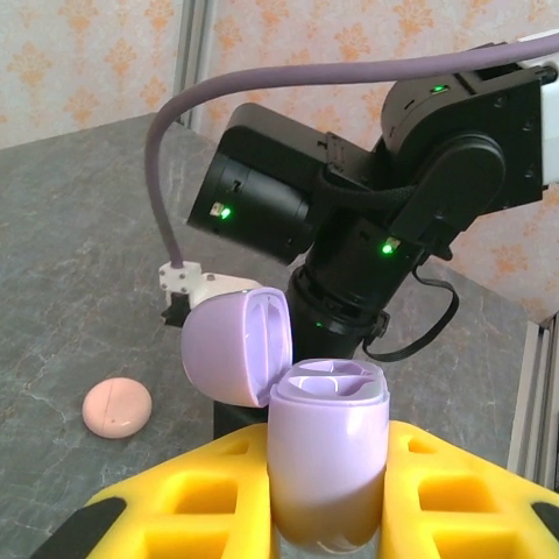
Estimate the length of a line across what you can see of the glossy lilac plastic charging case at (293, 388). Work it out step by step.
Actual size: about 4.4 cm
Edges: (237, 292), (377, 529)
Apparent size = sqrt((377 - 237)^2 + (529 - 292)^2) = 275 px
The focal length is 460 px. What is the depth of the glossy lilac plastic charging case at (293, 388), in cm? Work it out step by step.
Depth = focal length * actual size / apparent size = 460 * 4.4 / 275 = 7.4 cm
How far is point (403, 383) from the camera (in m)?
0.48
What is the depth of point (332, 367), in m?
0.09
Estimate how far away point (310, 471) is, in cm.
6.8
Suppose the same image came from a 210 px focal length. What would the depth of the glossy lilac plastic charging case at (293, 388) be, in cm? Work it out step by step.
Depth = focal length * actual size / apparent size = 210 * 4.4 / 275 = 3.4 cm
